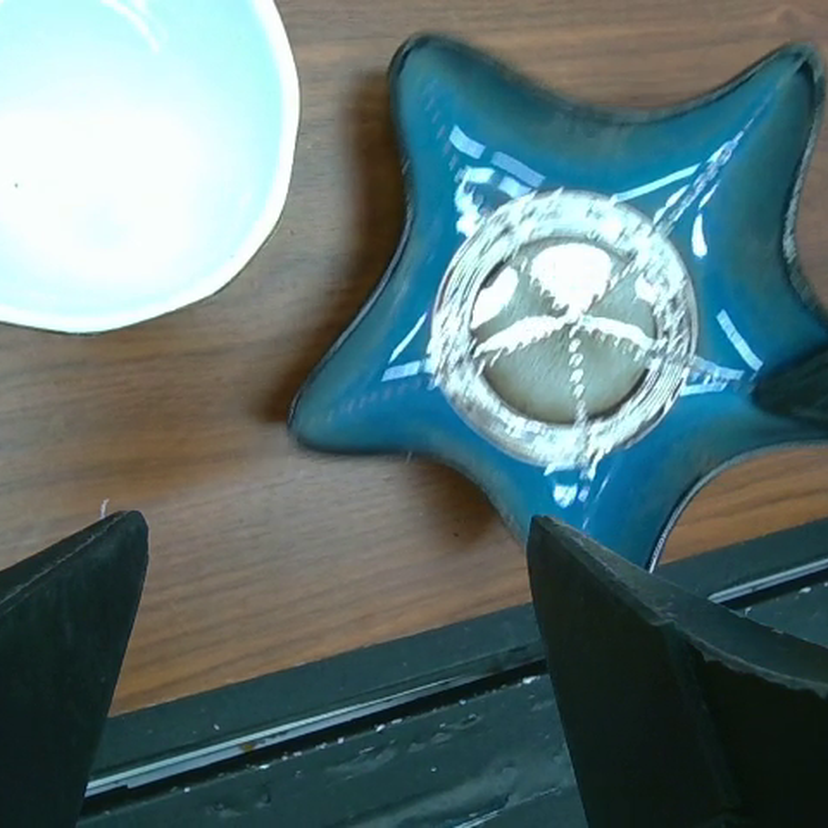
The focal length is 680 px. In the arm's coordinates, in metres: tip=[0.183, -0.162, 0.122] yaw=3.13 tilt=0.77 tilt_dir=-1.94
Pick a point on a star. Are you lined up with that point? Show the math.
Star: at (590, 294)
Going straight down, the gripper lands at: (250, 446)
Offset right in the image ≈ 0.121 m
Offset up in the image ≈ 0.058 m
Image right, in the arm's axes = (cos(yaw), sin(yaw)) = (cos(3.13), sin(3.13)) = (-1.000, 0.012)
Image up, in the arm's axes = (-sin(yaw), cos(yaw)) = (-0.012, -1.000)
Move = offset right × image right + offset up × image up = 0.121 × (-1.000, 0.012) + 0.058 × (-0.012, -1.000) = (-0.122, -0.057) m
New position = tip + move = (0.183, -0.162) + (-0.122, -0.057) = (0.061, -0.219) m
Distance to move = √((-0.122)² + (-0.057)²) = 0.135 m
Lined up (within 0.02 m)? 0.135 ≥ 0.02, so no
